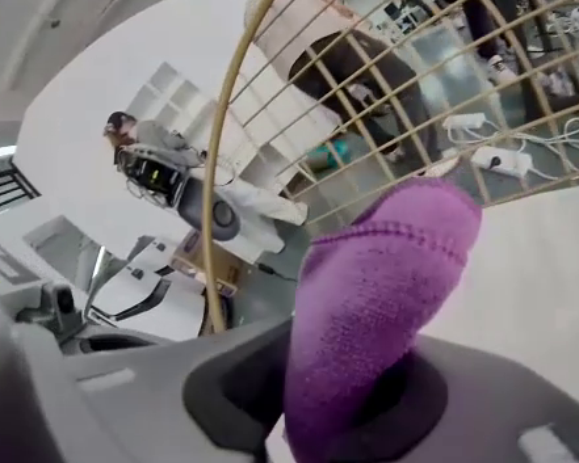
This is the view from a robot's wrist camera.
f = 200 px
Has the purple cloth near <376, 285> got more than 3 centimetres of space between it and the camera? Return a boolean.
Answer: true
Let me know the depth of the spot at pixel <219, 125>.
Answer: The spot at pixel <219, 125> sits about 22.1 centimetres away.
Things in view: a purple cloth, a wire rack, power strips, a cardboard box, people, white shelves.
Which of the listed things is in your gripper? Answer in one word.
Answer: Cloth
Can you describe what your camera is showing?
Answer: Your gripper is holding a purple cloth near a gold-coloured wire frame, with people, white shelving, a cardboard box and white power strips in the room beyond.
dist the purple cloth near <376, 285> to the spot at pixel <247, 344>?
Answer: The distance is about 5.2 centimetres.
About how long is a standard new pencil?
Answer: A standard new pencil is about 19 centimetres long.
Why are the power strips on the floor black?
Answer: They're actually white.
